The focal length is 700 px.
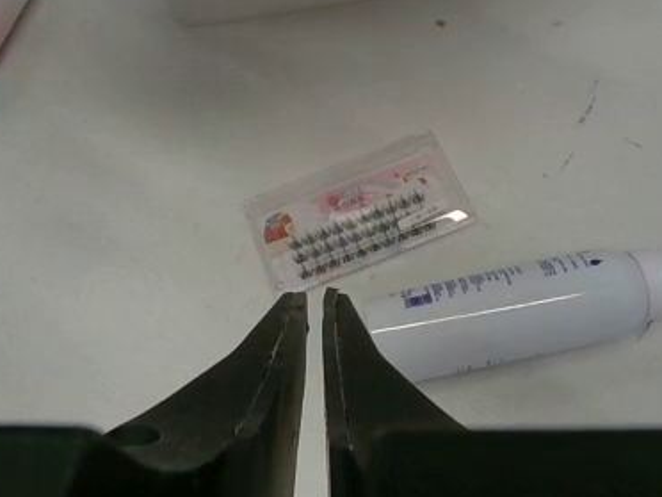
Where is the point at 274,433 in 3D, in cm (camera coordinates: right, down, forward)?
(-0.6, 2.1, 7.8)

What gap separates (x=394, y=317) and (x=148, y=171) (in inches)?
7.68

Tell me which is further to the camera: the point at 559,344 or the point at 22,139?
the point at 22,139

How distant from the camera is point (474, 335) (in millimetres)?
318

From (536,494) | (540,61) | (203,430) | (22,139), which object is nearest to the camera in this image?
(536,494)

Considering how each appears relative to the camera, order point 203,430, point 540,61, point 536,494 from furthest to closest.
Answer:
point 540,61 → point 203,430 → point 536,494

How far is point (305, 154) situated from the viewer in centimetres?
42.0

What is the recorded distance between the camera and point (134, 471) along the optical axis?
3.9cm

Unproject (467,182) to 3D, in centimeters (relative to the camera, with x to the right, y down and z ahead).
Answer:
(7.8, -3.8, 39.6)

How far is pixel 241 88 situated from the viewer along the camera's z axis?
1.473ft

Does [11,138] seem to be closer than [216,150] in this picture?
No

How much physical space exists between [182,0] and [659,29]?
0.998 feet

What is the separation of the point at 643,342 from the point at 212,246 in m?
0.236

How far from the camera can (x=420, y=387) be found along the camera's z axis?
352 mm

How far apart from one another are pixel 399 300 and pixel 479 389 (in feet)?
0.207

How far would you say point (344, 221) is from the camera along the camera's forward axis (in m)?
0.396

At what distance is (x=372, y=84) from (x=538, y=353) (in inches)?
7.86

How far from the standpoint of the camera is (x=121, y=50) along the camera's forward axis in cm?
47.8

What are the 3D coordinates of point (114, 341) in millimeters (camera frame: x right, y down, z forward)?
(-119, 51, 386)

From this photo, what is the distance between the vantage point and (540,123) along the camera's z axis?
0.405 meters

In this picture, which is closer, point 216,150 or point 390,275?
point 390,275

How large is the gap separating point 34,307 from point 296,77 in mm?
211

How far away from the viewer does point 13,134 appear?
0.461 meters
